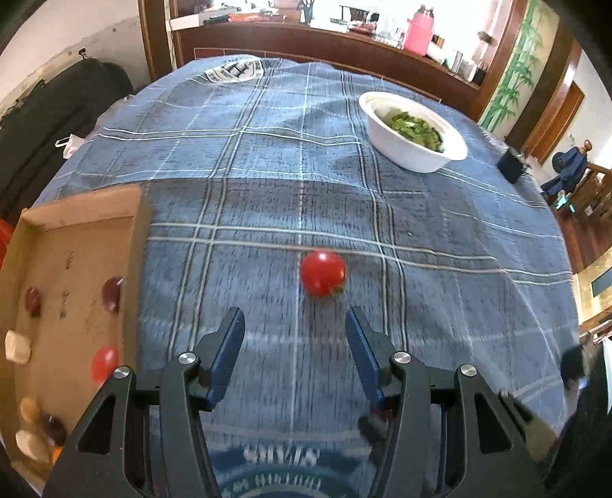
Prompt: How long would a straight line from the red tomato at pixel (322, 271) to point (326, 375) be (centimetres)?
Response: 7.2

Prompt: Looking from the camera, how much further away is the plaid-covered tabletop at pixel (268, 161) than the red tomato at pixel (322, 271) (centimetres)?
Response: 7.7

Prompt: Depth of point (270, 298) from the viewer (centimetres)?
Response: 16.7

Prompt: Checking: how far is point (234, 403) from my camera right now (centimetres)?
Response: 12.9

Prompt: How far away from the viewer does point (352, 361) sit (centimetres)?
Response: 15.0

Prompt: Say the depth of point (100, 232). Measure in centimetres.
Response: 17.3

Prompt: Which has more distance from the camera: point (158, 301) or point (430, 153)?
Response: point (430, 153)

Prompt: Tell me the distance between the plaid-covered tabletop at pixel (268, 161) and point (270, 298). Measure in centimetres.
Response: 14.3

